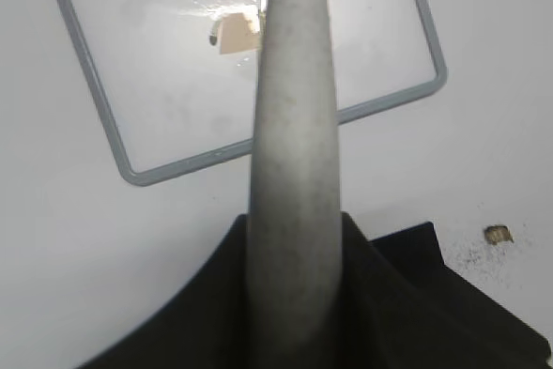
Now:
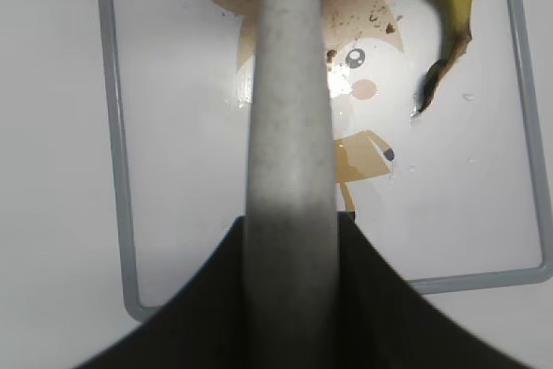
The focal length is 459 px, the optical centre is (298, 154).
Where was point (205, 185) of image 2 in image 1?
[162, 64]
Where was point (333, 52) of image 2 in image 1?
out of view
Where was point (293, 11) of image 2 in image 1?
moved
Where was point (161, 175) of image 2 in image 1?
[123, 62]
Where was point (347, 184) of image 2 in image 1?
hidden
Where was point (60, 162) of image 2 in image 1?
[31, 69]
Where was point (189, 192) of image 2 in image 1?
[150, 72]
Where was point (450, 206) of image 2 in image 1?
[362, 44]
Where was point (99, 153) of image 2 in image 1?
[64, 55]
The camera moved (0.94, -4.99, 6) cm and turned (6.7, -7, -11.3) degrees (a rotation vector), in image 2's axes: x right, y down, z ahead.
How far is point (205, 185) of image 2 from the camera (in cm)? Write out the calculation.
Match in image 1: (162, 64)
Lens distortion: small
With the camera's turn undone = (162, 64) rotated by (-6.7, 7, 11.3) degrees = (237, 102)
Parallax in y = 102 − 185 = -83 px
Pixels from centre = 102 − 154 = -52 px
Depth = (focal length × move down − pixels from centre × move ahead) ÷ parallax = (459 × (-4.99) − (-52) × 6) ÷ (-83) = (-2290.41 − (-312)) ÷ (-83) = -1978.41 ÷ (-83) = 23.8 cm
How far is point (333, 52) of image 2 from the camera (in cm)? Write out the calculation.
Match in image 1: out of view, so can't triangulate
Depth by eye ≈ 24.3 cm
